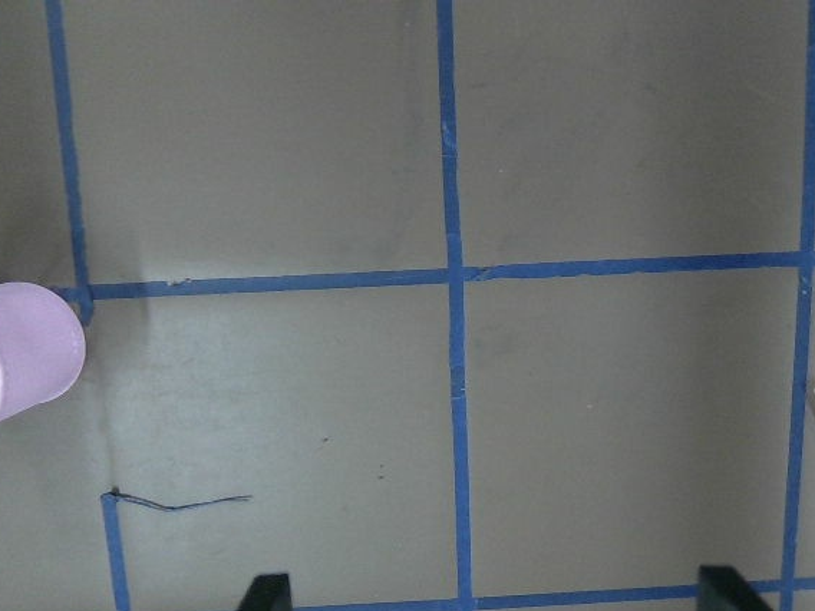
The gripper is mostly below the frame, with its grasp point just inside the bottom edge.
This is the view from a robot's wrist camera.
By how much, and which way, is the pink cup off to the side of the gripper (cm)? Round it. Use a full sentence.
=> Measured left/right from the fingertips, the pink cup sits 25 cm left.
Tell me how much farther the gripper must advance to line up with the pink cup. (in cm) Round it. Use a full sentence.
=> Ignoring sideways offset, the pink cup is ahead of the fingertips along the approach axis by 23 cm.
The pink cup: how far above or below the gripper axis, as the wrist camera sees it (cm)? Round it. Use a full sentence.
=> In the wrist camera image, the vertical offset of the pink cup from the gripper's pointing line is 4 cm up.
